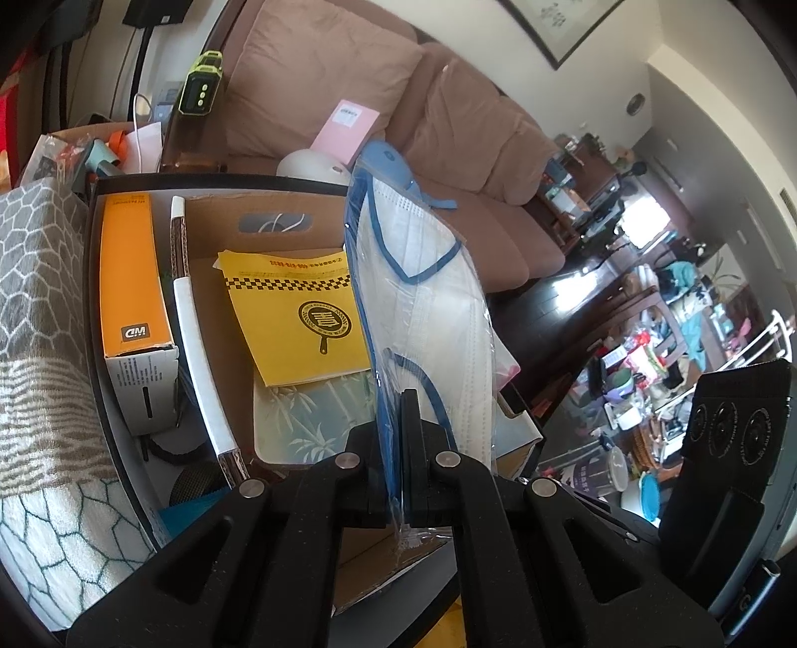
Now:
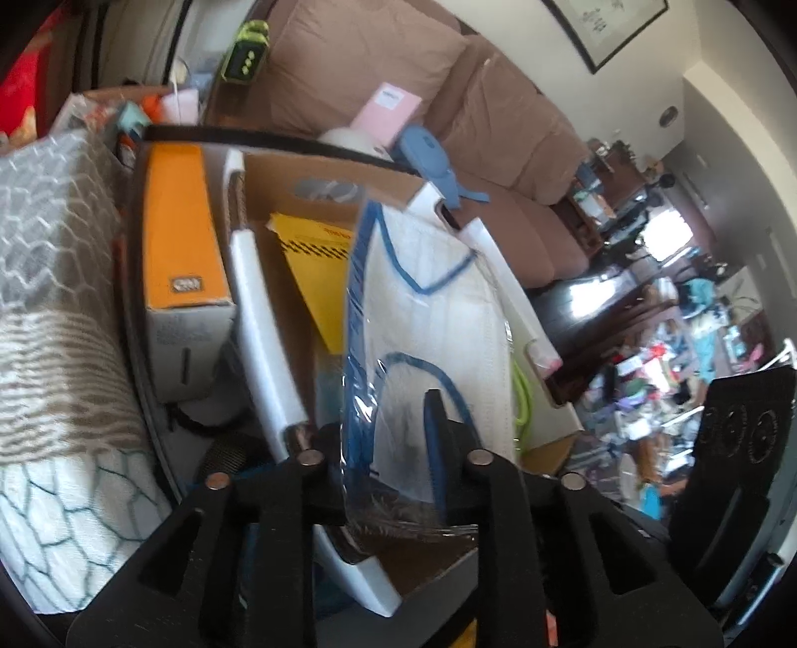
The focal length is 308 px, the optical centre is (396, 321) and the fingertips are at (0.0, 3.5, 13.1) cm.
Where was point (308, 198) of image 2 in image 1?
[254, 232]
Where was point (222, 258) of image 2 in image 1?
[166, 305]
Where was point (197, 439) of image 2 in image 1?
[169, 467]
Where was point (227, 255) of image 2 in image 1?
[171, 301]
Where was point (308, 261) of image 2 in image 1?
[250, 296]
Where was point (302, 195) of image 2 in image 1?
[248, 230]
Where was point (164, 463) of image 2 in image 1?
[140, 491]
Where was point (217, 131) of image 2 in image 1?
[164, 177]
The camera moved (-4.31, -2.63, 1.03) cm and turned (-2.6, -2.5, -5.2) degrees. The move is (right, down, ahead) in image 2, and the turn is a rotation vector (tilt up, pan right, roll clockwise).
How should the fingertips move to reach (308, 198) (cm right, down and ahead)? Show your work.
In image 1: (254, 232)
Lens distortion: too large to triangulate
Estimated depth ~ 22.1 cm
Right of the camera ~ -6.9 cm
Down from the camera ~ -9.7 cm
Offset = (right, down, depth) - fingertips = (-6.9, -9.7, 22.1) - (0.0, 3.5, 13.1) = (-6.9, -13.2, 9.0) cm
Is that point where the fingertips would close? no
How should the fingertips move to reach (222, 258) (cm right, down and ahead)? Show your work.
In image 1: (166, 305)
Lens distortion: too large to triangulate
Estimated depth ~ 13.4 cm
Right of the camera ~ -8.6 cm
Down from the camera ~ -3.1 cm
Offset = (right, down, depth) - fingertips = (-8.6, -3.1, 13.4) - (0.0, 3.5, 13.1) = (-8.6, -6.6, 0.3) cm
Is that point where the fingertips would close? no
